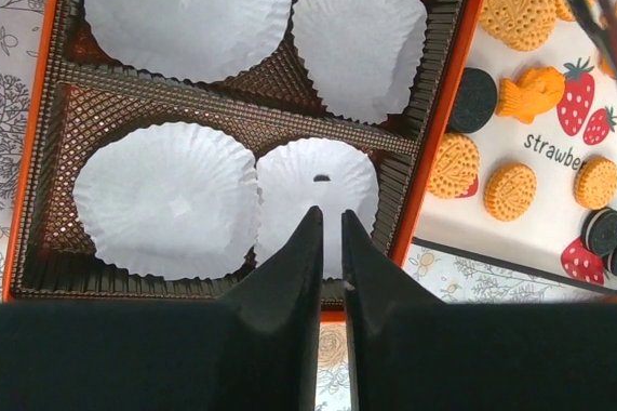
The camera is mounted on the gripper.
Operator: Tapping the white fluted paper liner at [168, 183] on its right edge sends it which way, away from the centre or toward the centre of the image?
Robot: Away from the centre
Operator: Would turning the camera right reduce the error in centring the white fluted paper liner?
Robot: No
